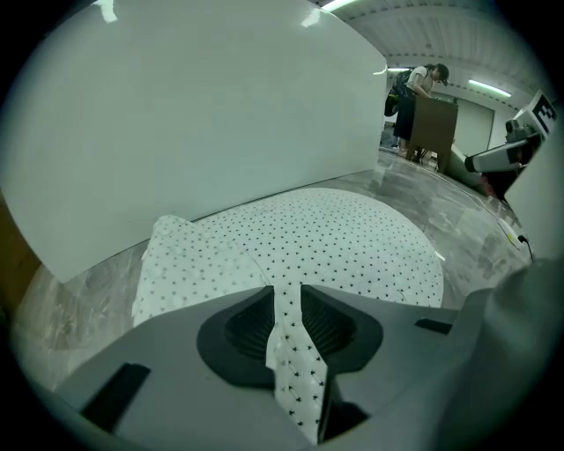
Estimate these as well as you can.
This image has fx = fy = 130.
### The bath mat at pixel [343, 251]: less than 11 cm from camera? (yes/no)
No.

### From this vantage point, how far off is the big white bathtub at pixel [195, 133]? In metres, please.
0.186 m.

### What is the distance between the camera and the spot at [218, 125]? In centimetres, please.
20.1 cm.

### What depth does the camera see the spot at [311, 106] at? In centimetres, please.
26.5 cm.

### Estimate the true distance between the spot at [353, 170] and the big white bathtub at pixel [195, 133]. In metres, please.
0.544 m.

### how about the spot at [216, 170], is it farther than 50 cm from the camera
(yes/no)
No.

